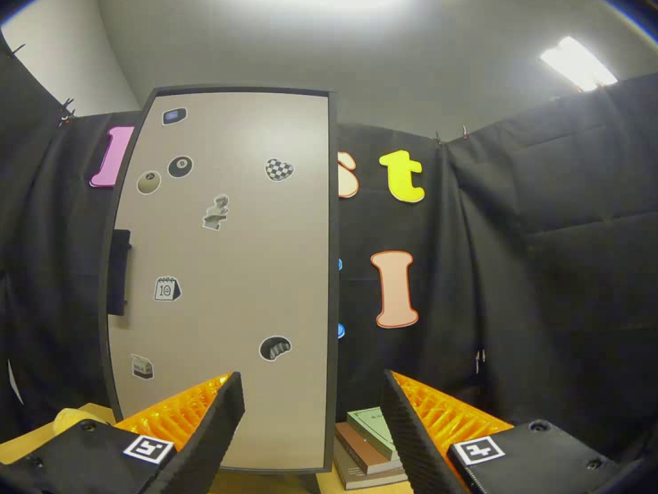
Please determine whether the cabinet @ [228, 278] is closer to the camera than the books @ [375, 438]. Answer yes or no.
yes

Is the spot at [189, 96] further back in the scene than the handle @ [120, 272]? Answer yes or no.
yes

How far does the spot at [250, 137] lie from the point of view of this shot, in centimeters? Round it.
Estimated at 43 cm.

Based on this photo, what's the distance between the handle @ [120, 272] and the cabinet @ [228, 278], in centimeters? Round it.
My estimate is 18 cm.

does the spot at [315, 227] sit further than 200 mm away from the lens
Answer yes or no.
yes

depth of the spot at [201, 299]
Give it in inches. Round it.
I'd say 14 in.

